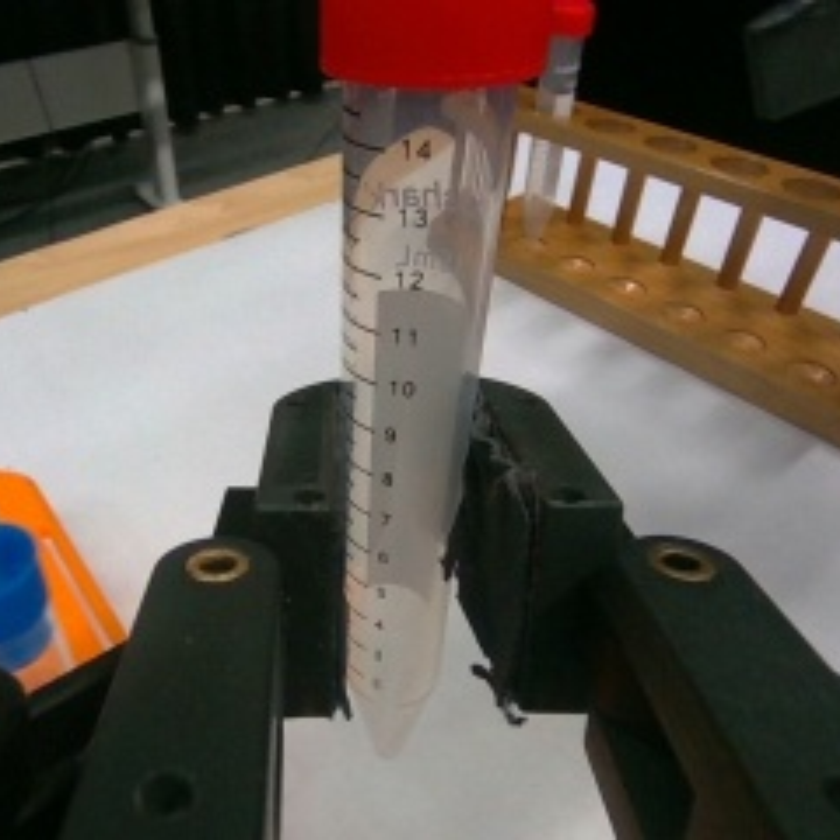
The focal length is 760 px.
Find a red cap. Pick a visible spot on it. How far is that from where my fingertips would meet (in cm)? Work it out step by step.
Where the fingertips would meet: at (397, 471), depth ~ 11.4 cm
Red cap: at (449, 43), depth ~ 6.0 cm
Ahead = object depth - fingertip depth = 6.0 - 11.4 = -5.4 cm
Right of the fingertips ~ 0.0 cm
Down from the fingertips ~ -3.7 cm
Distance = sqrt(ahead**2 + right**2 + down**2) = sqrt((-5.4)**2 + 0.0**2 + (-3.7)**2) = 6.5 cm
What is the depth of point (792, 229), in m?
0.442
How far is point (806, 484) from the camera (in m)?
0.288
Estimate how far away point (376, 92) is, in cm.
6.3
